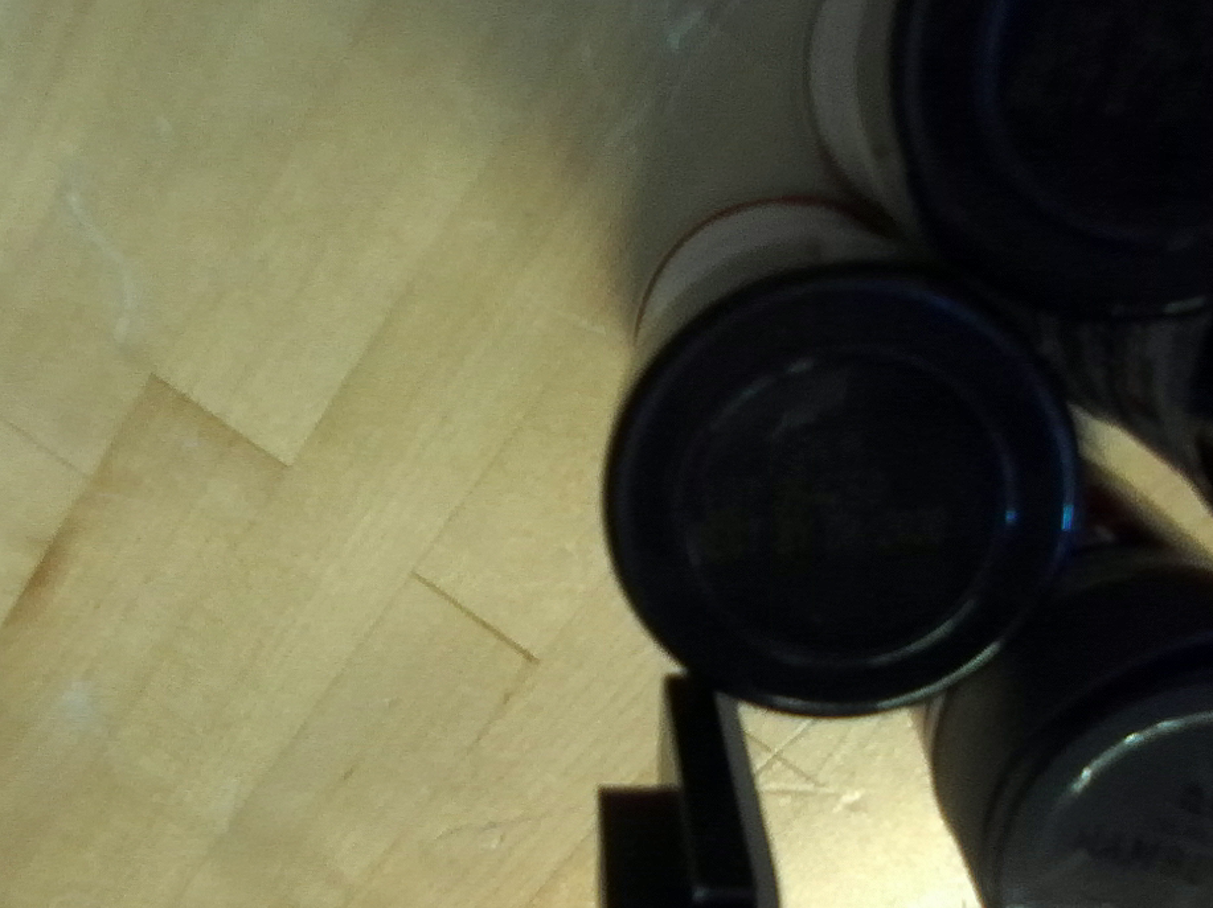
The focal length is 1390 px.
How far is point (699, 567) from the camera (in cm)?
13.2
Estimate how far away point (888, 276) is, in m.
0.126
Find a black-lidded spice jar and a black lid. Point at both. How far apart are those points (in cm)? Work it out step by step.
Black-lidded spice jar: at (1188, 808), depth ≈ 13.3 cm
Black lid: at (844, 456), depth ≈ 12.7 cm
Gap across the image ≈ 4.7 cm
Depth gap = 13.3 − 12.7 = 0.6 cm
Straight-line distance = √(gap across the image² + depth gap²) = √(4.7² + 0.6²) = 4.7 cm
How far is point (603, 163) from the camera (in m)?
0.223
